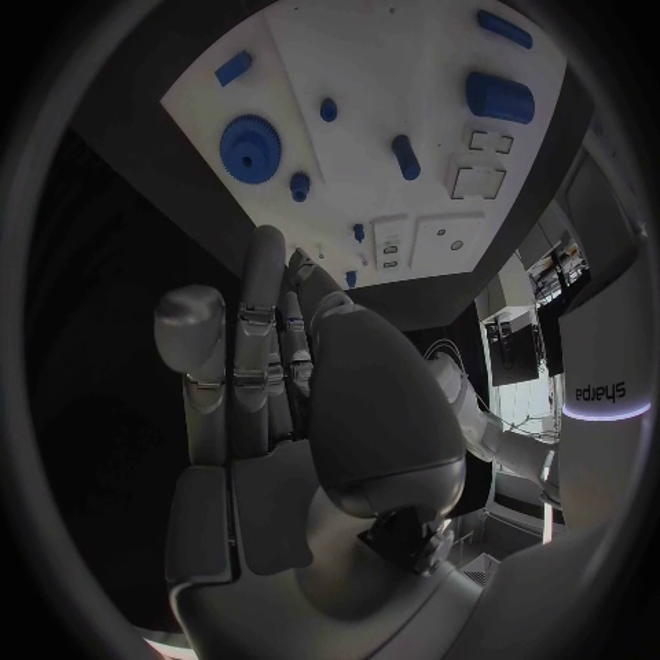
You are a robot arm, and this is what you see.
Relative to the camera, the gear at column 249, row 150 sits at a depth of 0.126 m.
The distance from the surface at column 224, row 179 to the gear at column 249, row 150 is 0.064 m.
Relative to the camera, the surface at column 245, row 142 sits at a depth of 0.119 m.
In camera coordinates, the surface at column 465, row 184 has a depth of 0.147 m.
